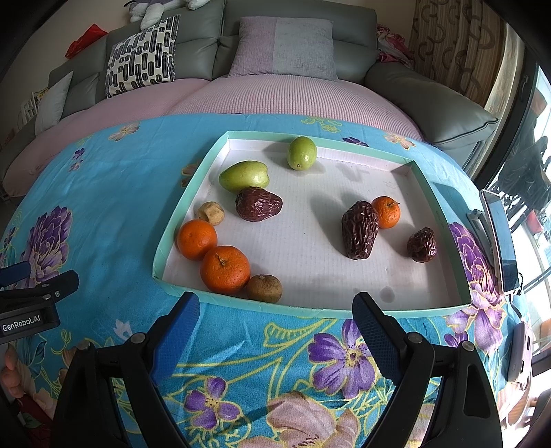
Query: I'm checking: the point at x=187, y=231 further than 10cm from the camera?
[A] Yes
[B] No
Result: A
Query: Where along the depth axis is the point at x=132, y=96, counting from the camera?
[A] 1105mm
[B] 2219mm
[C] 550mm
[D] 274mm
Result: C
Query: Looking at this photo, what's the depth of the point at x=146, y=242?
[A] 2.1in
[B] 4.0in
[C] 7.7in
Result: C
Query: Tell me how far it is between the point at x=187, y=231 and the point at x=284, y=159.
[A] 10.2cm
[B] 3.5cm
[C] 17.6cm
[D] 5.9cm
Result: C
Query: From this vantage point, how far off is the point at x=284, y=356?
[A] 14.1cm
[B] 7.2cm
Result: A
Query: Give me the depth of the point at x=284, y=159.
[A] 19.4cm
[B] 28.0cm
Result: B
